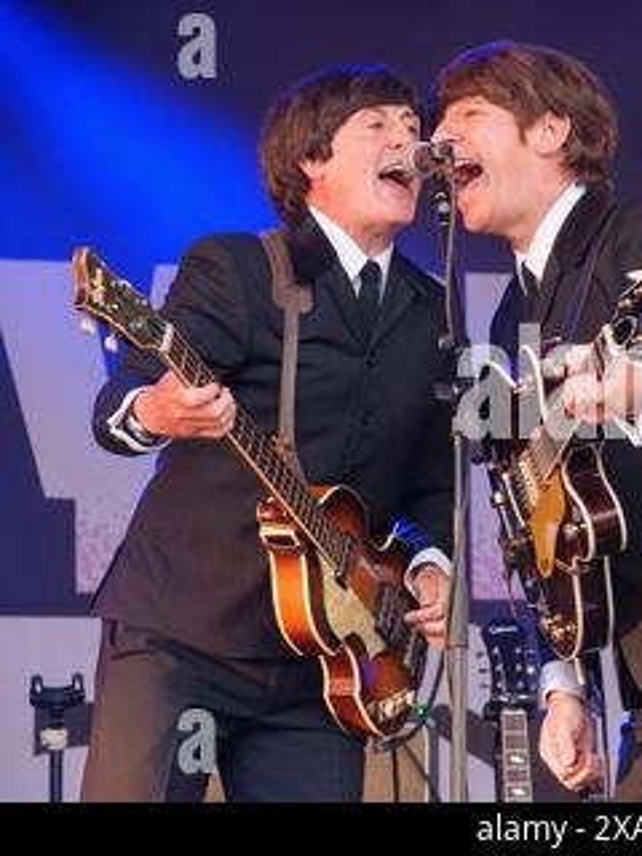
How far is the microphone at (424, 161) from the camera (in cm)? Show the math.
Edge pixels: (401, 162), (455, 156)
Physical size across the line of sight: about 10.2 cm
Size in pixels = sqrt((455 - 401)^2 + (162 - 156)^2) = 54 px
Focal length: about 4790 px
Depth = focal length * physical size / size in pixels = 4790 * 10.2 / 54 = 904.8 cm
